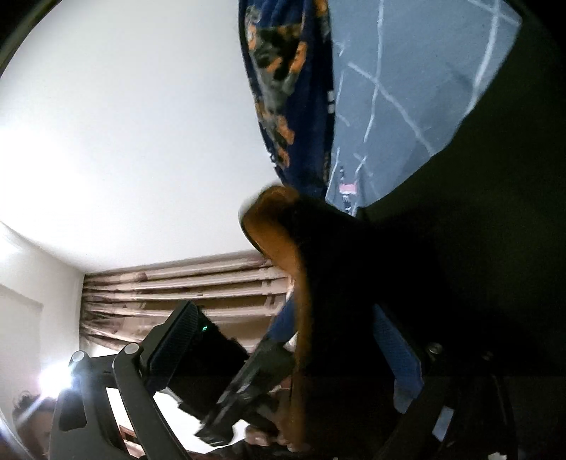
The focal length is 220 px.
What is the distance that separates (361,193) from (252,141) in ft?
1.522

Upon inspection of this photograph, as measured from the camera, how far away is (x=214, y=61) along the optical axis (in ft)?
1.229

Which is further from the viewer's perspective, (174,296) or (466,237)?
(174,296)

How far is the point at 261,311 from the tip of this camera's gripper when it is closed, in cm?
114.9

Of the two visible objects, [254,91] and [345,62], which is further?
[254,91]

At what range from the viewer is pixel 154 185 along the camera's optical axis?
76.7cm

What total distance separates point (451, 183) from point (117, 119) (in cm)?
79.3

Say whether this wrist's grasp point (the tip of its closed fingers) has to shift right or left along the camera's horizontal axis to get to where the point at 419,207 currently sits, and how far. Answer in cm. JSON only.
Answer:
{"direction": "right", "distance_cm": 10.5}

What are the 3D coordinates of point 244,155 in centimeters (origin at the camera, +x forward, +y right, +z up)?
(69.3, -12.7, 28.6)

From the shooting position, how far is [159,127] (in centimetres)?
52.9

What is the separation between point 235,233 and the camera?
1169 millimetres

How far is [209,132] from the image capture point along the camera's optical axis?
58.6 centimetres

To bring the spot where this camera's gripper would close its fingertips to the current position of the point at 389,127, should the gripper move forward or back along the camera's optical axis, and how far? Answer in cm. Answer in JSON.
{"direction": "forward", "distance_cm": 4.9}

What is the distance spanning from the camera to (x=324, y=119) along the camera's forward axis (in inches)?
14.41

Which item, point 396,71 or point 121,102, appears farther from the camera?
point 121,102

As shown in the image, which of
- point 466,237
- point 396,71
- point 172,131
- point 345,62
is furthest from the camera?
point 172,131

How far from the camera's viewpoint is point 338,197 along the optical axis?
480mm

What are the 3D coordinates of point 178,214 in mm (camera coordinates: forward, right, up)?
(968, -503, 126)

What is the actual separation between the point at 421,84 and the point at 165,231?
1244 mm

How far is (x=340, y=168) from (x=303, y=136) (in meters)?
0.103

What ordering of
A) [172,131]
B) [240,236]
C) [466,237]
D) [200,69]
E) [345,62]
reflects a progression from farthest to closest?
[240,236] → [172,131] → [200,69] → [345,62] → [466,237]

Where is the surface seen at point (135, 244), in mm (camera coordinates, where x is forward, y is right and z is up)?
(1180, -950, -28)

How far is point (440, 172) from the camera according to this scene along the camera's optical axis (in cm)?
10.9

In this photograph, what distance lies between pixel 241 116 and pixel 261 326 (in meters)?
1.077

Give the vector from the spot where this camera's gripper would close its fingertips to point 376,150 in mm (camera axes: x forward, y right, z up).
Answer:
(96, 110, 142)

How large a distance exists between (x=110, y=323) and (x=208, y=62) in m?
1.953

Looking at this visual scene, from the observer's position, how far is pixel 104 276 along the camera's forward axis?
1.483 meters
